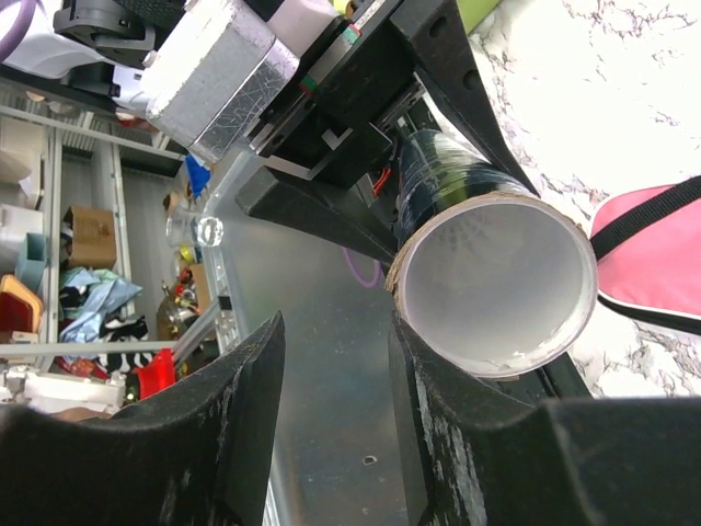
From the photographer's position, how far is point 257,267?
80.7 centimetres

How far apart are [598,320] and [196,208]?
0.889 meters

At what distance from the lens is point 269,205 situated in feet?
0.586

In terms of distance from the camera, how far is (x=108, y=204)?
2.342 m

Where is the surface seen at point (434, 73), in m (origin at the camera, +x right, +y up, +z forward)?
(0.032, 0.076, 0.170)

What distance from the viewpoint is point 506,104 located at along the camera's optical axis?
1.514ft

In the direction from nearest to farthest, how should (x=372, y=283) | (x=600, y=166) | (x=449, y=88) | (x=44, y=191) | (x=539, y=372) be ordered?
(x=449, y=88), (x=600, y=166), (x=539, y=372), (x=372, y=283), (x=44, y=191)

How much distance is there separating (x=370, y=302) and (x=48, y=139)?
248.6 centimetres

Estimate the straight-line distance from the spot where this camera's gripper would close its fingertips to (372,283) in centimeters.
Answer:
43.0

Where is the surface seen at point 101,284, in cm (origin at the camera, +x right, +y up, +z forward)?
(-116.3, -8.8, 196.9)

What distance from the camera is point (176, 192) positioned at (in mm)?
2827

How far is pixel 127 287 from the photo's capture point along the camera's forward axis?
2.008 meters

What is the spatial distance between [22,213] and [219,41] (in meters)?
2.406

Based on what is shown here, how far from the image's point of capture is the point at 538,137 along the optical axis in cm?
43.2

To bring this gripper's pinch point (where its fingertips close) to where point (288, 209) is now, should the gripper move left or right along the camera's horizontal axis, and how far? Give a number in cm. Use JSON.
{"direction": "left", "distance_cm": 2.2}

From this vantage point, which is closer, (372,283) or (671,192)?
(671,192)

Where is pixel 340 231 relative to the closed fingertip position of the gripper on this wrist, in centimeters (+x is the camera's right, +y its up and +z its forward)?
(0.0, 3.6, 6.1)

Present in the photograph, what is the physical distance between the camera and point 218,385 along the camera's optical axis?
86 mm

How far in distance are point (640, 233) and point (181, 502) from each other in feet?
1.232

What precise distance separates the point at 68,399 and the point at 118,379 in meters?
0.102

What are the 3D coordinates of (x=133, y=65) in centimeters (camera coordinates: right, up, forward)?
(-13.7, 12.4, 26.4)

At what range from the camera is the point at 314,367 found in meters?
0.659

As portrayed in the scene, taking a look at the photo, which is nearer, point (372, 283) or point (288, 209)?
point (288, 209)

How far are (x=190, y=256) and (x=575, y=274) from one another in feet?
8.093

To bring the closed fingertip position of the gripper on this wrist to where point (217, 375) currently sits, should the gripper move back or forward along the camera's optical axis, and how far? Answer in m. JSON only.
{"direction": "back", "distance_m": 0.058}

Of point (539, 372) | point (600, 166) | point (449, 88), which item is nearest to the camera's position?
point (449, 88)
